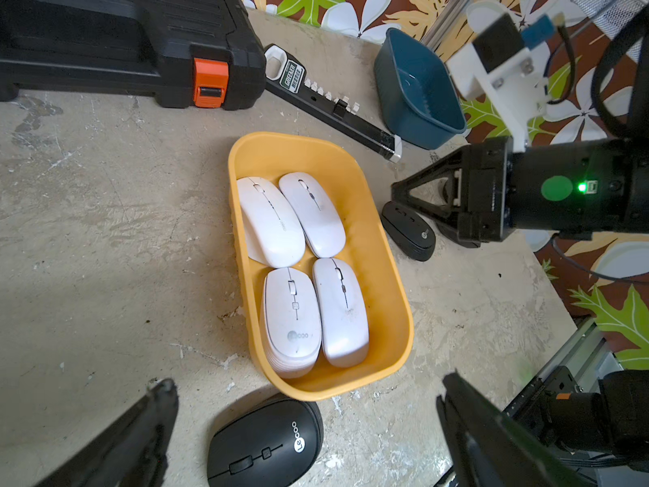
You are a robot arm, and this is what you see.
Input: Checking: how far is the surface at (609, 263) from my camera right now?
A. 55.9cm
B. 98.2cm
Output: A
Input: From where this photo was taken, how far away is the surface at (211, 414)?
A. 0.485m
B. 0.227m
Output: B
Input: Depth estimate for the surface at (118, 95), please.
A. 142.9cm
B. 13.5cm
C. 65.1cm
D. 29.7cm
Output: D
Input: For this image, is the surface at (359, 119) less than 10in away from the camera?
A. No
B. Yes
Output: A
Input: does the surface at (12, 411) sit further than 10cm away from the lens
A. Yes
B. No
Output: A
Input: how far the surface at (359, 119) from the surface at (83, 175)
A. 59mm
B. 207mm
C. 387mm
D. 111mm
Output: C
